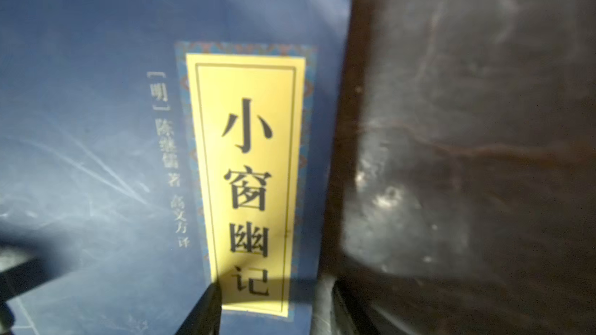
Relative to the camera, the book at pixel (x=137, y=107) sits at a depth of 7.1 cm.
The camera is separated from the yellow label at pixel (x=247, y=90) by 6.4 cm.
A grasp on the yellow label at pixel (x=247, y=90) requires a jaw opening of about 3.1 cm.
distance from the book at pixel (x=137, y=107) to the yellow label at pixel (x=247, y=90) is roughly 3.4 cm
